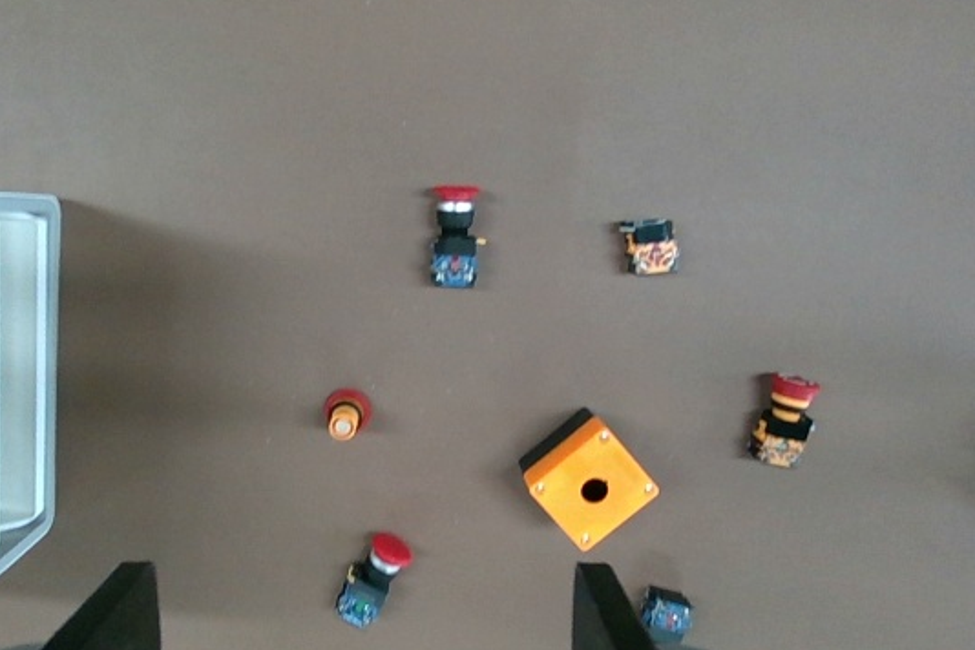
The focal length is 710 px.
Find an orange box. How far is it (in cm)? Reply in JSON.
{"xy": [588, 482], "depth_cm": 56.0}
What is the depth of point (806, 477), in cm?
62.4
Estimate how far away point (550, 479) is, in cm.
55.2
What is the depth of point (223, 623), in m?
0.64
